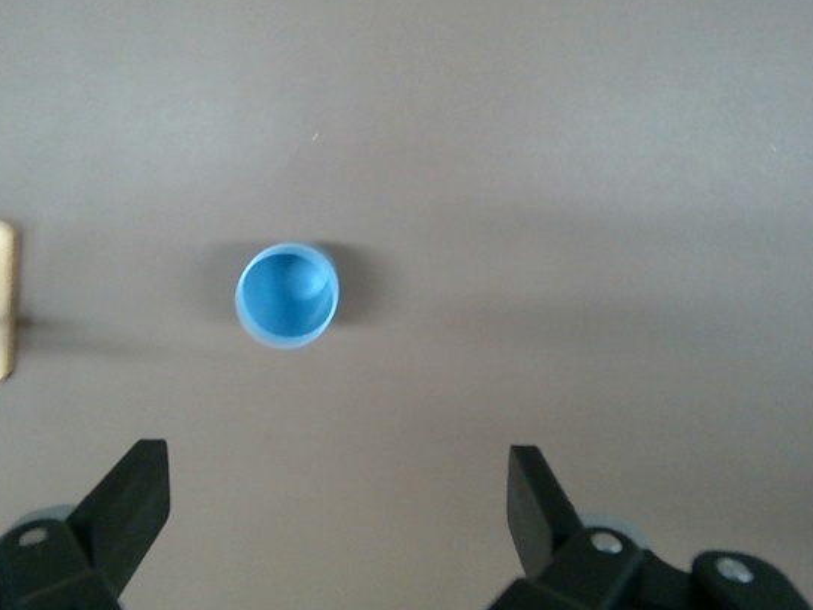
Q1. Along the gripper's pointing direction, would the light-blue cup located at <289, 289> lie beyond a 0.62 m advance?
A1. no

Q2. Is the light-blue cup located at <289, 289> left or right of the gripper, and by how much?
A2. left by 72 mm

